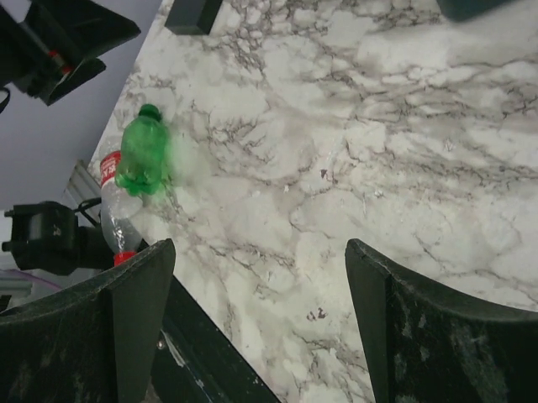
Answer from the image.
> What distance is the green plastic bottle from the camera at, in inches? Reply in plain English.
18 inches from the camera.
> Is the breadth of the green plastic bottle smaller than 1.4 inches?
Nope.
